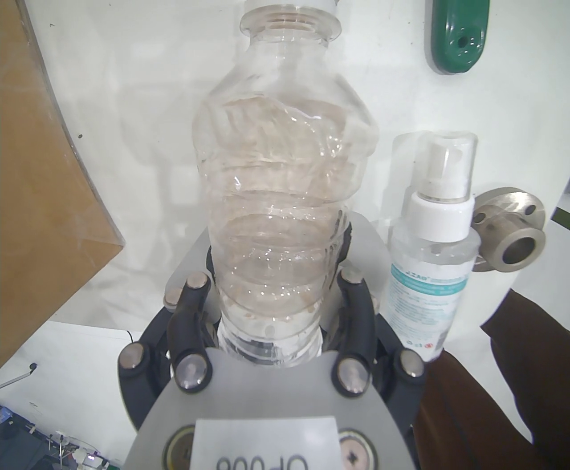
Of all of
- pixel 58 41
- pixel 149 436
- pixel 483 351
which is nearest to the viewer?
pixel 149 436

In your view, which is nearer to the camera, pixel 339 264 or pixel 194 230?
pixel 339 264

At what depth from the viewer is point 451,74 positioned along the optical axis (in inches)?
3.38

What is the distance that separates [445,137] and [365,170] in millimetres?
38

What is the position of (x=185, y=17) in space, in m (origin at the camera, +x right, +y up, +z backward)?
(-0.039, 0.094, -0.087)

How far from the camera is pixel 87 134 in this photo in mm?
119

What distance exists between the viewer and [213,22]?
8.7 cm

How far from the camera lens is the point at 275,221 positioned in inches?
3.13

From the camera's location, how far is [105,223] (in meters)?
0.145

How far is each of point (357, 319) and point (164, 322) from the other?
0.235 ft

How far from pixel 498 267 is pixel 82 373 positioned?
8.779 feet

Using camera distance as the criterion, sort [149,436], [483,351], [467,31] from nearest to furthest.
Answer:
[149,436], [467,31], [483,351]

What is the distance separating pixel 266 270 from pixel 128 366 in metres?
0.055

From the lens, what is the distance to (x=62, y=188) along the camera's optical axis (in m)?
0.118

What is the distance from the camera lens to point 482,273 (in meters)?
0.138

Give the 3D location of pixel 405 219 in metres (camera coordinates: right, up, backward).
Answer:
(0.075, 0.005, -0.119)

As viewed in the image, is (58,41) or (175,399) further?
(58,41)

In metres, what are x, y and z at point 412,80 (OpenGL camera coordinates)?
(0.063, 0.068, -0.090)

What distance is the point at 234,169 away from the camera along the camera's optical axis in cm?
7.6

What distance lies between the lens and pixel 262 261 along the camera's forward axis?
85mm

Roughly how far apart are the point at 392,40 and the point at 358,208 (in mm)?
80

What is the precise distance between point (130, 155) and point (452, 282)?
0.614 feet
